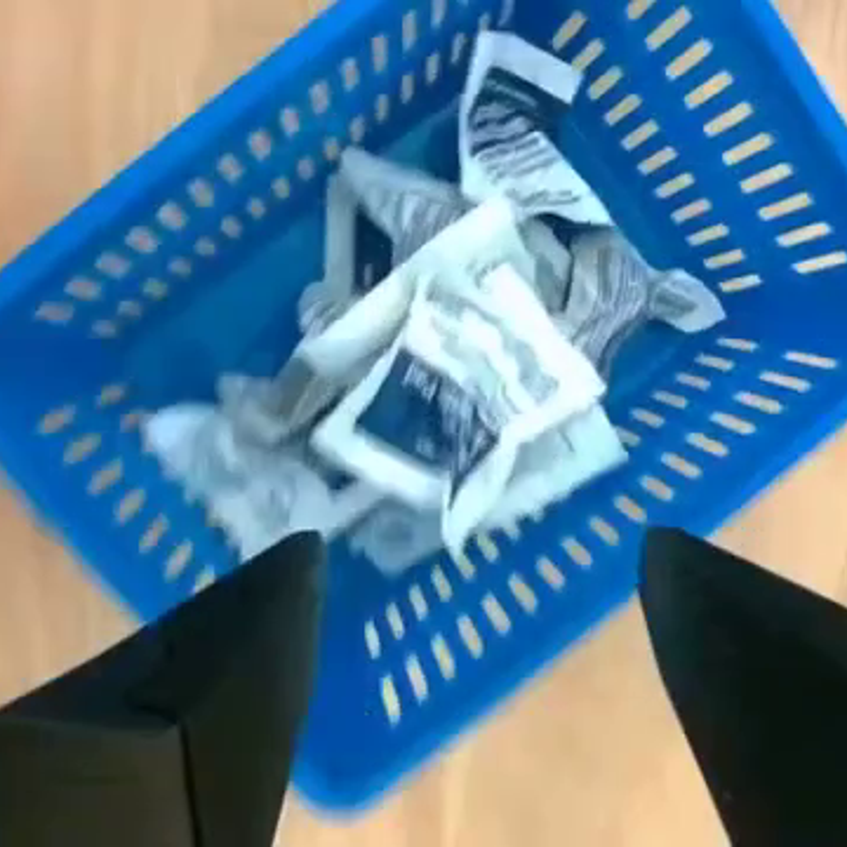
The Euclidean distance from the gripper fingertips to the small white packet @ (x=521, y=81) is 10.8 cm.
The Euclidean distance from the gripper fingertips to the blue bin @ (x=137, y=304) is 9.6 cm.
